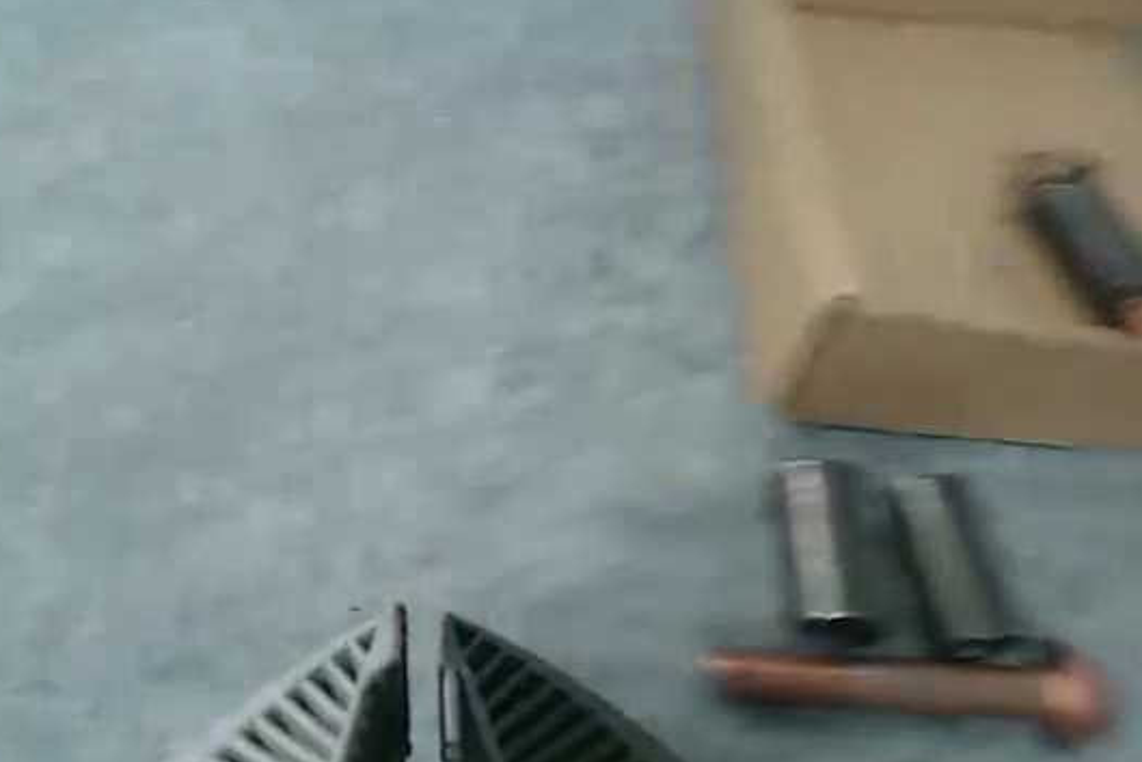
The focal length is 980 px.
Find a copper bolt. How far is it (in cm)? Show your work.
Position in the image: (1065, 698)
Endpoints: (732, 696), (1112, 696)
Apparent size = 1112 - 732 = 380 px
Actual size: about 6.5 cm
Distance from the camera = focal length * actual size / apparent size = 980 * 6.5 / 380 = 16.8 cm
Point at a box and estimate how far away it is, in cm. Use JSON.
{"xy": [888, 83], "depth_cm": 27.0}
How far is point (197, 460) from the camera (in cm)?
19.4
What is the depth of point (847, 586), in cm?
16.9
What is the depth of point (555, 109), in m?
0.255
